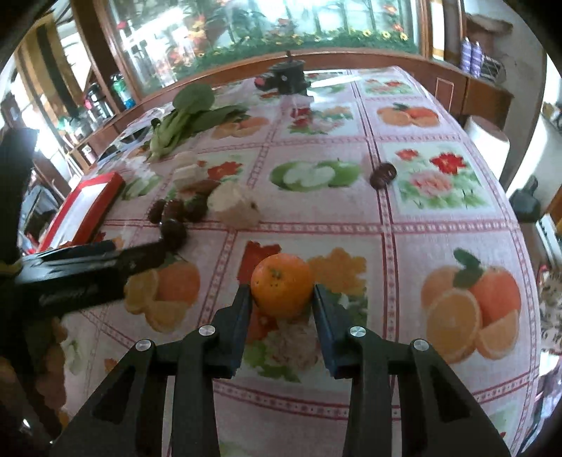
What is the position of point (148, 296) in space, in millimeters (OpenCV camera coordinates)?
(-112, 53, 156)

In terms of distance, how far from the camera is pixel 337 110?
26.2 centimetres

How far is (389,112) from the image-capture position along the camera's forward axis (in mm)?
231

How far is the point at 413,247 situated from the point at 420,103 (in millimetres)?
255

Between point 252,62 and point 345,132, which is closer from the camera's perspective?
point 345,132

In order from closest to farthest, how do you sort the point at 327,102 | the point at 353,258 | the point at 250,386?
the point at 250,386 < the point at 353,258 < the point at 327,102

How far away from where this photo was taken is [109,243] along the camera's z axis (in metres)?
0.177

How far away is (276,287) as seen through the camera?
10.5cm

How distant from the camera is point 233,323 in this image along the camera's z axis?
0.270ft

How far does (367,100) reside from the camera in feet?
0.865

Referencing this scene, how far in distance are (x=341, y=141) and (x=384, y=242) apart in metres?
0.134

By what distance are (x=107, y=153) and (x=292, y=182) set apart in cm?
54.0

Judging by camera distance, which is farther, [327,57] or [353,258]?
[327,57]

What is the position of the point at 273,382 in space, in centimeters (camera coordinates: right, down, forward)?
(-0.3, 8.6, 10.5)

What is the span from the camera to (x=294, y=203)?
0.179 m

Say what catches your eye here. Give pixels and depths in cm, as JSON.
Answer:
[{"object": "lone date", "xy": [383, 174], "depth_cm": 15.7}]

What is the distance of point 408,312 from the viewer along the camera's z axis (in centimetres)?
10.7

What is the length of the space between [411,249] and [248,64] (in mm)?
1195
